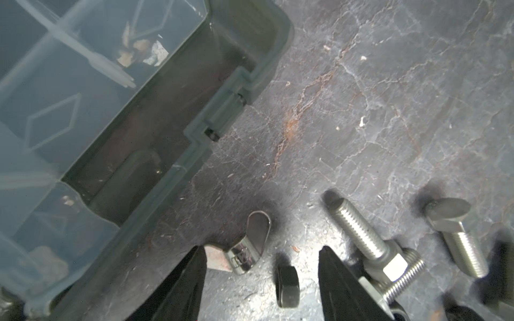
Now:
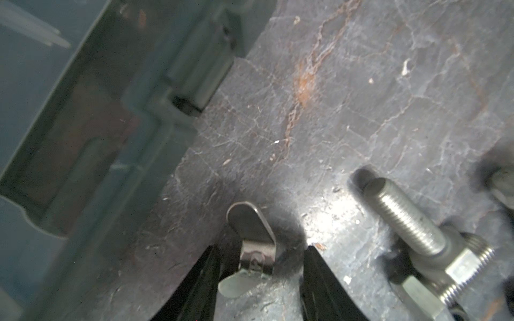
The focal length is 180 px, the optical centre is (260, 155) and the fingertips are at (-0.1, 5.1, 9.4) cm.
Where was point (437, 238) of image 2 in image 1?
[378, 245]
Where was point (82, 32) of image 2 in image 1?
[145, 79]
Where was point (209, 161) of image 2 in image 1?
[218, 173]
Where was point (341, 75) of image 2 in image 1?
[316, 122]
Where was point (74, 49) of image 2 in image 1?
[137, 89]
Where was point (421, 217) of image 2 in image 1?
[368, 229]
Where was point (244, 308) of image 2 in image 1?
[231, 296]
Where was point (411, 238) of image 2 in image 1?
[361, 244]
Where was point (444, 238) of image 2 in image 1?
[385, 246]
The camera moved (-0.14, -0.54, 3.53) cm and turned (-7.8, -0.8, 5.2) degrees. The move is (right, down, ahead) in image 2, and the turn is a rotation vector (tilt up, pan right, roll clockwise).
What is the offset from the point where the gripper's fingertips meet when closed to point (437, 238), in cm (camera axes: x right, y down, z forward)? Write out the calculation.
Same point in image 1: (378, 245)
Lens distortion: small
With the camera's turn undone = (378, 245) rotated by (7.8, 0.8, -5.2) degrees = (382, 206)
Parallax in x = 382 - 437 = -55 px
Pixels from centre = 382 - 260 = 122 px
Depth = (focal length * move right - pixels from centre * move ahead) / parallax = (180 * (-0.14) - 122 * 3.53) / (-55) = (-25.2 - 430.66) / (-55) = -455.86 / (-55) = 8.3 cm
Right of the camera ≈ 8.2 cm
Down from the camera ≈ 3.6 cm
From the fingertips = (right, down, depth) - fingertips = (8.2, 3.6, 8.3) - (-0.1, 5.1, 9.4) = (8.3, -1.5, -1.1) cm
If I closed now, would that point be between the fingertips? no
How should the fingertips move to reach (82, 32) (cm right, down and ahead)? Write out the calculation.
Same point in image 1: (145, 79)
Lens distortion: small
With the camera's turn undone = (145, 79) rotated by (7.8, 0.8, -5.2) degrees = (133, 61)
Parallax in x = 133 - 82 = 51 px
Pixels from centre = 133 - 260 = -127 px
Depth = (focal length * move right - pixels from centre * move ahead) / parallax = (180 * (-0.14) - (-127) * 3.53) / 51 = (-25.2 - (-448.31)) / 51 = 423.11 / 51 = 8.3 cm
Right of the camera ≈ -8.3 cm
Down from the camera ≈ -5.3 cm
From the fingertips = (right, down, depth) - fingertips = (-8.3, -5.3, 8.3) - (-0.1, 5.1, 9.4) = (-8.2, -10.4, -1.1) cm
If I closed now, would that point be between the fingertips? no
